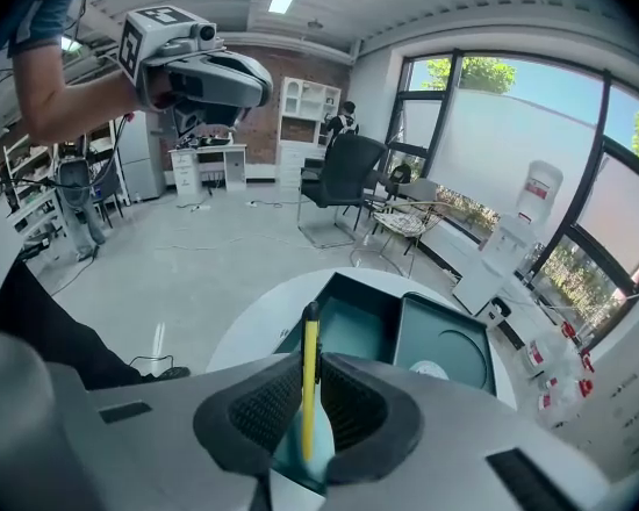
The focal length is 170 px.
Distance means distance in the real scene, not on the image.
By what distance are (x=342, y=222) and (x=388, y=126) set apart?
7.458 feet

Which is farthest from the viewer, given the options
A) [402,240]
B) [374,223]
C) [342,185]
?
[374,223]

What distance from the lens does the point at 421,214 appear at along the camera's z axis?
2128mm

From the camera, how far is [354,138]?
1293 millimetres

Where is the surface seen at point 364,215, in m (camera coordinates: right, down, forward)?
(0.782, -0.702, 3.002)

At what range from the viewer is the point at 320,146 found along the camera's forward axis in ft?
12.12

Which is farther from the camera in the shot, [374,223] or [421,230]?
[374,223]

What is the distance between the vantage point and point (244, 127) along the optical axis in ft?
10.13

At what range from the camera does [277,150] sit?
3546mm

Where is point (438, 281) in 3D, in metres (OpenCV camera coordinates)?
(1.370, 0.287, 1.802)

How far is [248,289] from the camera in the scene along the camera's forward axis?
130.2cm

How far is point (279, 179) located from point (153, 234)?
8.569 ft

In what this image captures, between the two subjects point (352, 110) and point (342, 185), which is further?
point (352, 110)

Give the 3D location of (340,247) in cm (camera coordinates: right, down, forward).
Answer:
(24.9, -8.8, 202.0)

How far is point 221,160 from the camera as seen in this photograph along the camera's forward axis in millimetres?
3159

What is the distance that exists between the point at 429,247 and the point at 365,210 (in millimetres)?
1396

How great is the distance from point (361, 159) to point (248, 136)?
3.08 meters

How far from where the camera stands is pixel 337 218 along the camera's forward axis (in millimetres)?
2686

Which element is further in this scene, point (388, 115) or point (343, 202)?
point (388, 115)

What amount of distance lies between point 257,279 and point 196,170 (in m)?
3.04

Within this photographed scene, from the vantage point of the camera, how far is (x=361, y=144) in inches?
53.47

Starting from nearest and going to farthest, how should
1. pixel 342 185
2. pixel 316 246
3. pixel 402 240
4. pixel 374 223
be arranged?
pixel 342 185 < pixel 316 246 < pixel 402 240 < pixel 374 223

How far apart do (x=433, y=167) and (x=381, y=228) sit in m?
1.32
